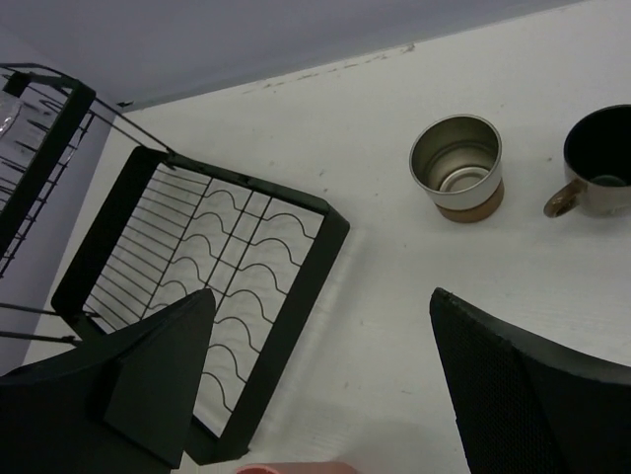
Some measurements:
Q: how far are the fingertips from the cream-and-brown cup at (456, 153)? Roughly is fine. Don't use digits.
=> Two hundred eighty-four millimetres.
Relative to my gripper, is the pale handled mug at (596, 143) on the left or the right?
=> Right.
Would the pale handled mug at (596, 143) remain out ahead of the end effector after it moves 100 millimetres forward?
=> Yes.
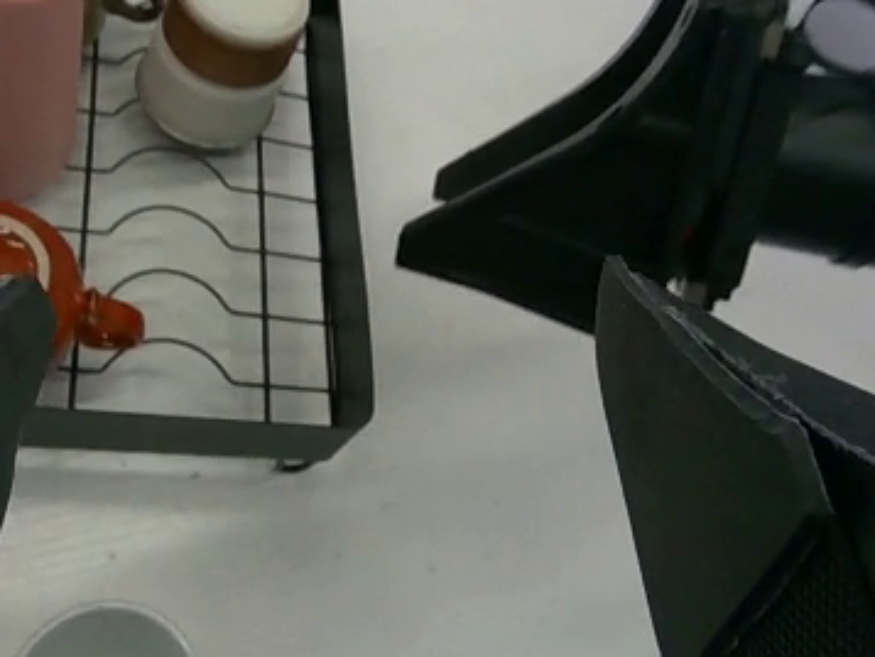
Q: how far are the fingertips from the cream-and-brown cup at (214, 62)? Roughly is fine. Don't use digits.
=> Three hundred twenty-seven millimetres.
